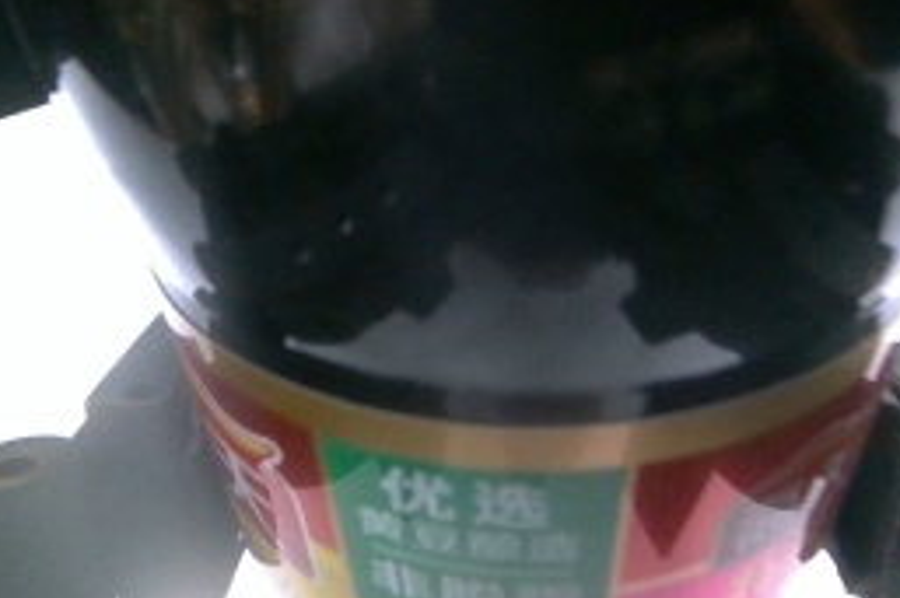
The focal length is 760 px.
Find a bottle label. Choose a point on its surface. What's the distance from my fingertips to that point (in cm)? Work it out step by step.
Where the fingertips would meet: pixel (493, 313), depth ≈ 11.2 cm
Bottle label: pixel (502, 557), depth ≈ 6.0 cm
Ahead = object depth − fingertip depth = 6.0 − 11.2 = -5.2 cm
Right of the fingertips ≈ -0.3 cm
Down from the fingertips ≈ 1.6 cm
Distance = √(ahead² + right² + down²) = √((-5.2)² + (-0.3)² + 1.6²) = 5.4 cm
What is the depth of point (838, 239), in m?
0.047
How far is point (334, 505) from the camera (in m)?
0.062
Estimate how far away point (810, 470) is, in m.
0.063
